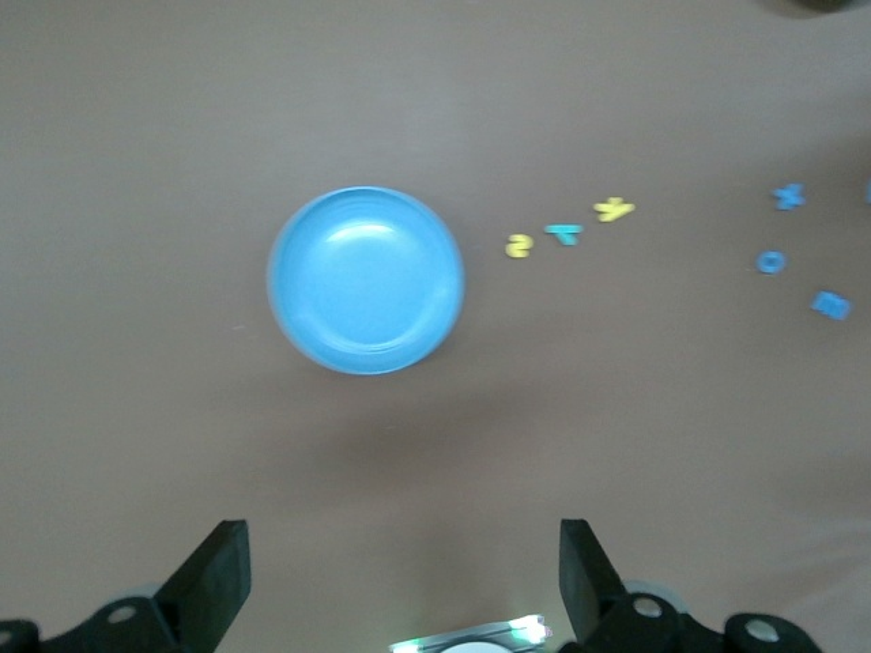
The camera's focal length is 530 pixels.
What would you say the width of the blue plate is?
0.204 m
What depth does the camera see the blue plate at?
0.568 m
